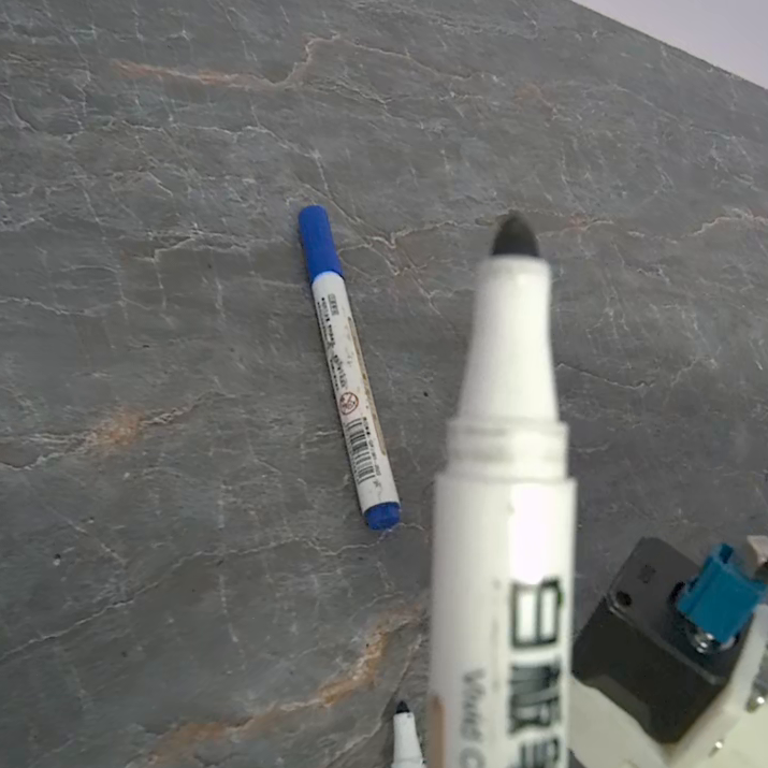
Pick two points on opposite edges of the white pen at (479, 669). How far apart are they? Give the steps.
Physical span ≈ 1.2 cm
Edges: (429, 668), (566, 672)
Apparent span = √((566 - 429)² + (672 - 668)²) = 137 px
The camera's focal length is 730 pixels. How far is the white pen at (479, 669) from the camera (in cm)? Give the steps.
Depth = focal length × physical span / apparent span = 730 × 1.2 / 137 = 6.4 cm
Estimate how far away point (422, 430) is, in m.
0.304
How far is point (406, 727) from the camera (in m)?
0.240
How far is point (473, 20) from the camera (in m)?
0.446
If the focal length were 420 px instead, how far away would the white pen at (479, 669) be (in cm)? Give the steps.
Depth = focal length × physical span / apparent span = 420 × 1.2 / 137 = 3.7 cm
